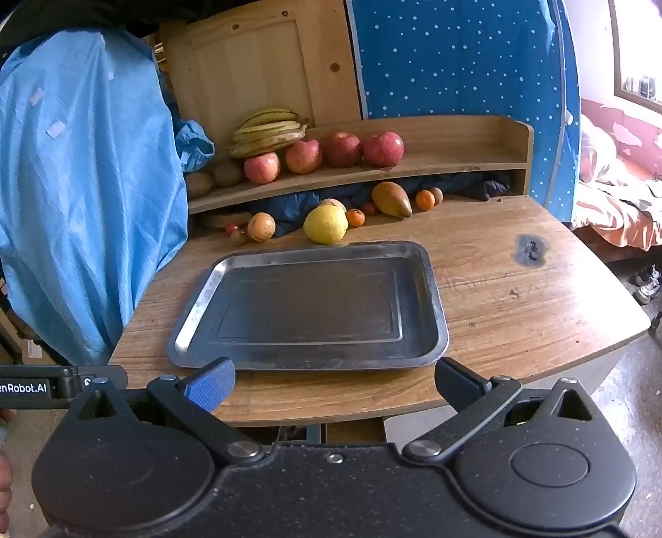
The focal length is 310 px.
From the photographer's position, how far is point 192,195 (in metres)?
0.52

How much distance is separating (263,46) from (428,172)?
39.0cm

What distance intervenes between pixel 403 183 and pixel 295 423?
425 millimetres

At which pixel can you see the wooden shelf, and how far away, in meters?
[455, 166], 0.479 meters

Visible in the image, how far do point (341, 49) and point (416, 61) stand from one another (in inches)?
5.53

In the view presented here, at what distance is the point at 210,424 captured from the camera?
0.06 meters

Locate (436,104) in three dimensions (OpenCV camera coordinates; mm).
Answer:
(203, -359, 511)

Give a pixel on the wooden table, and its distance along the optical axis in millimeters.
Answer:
(517, 298), 316 millimeters

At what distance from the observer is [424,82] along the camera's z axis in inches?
18.85

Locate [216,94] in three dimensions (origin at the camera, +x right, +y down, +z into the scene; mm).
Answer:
(-233, -375, 489)

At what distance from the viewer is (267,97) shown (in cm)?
50.5

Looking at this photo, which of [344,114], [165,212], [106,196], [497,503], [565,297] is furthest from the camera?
[344,114]

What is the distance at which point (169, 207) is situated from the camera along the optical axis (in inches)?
18.14

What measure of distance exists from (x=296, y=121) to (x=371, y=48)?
8.11 inches

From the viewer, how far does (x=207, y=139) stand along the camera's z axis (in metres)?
0.50

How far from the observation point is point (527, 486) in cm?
3.8

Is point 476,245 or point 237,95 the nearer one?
point 476,245

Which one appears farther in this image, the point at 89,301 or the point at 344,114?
the point at 344,114

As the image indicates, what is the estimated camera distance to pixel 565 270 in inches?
13.10
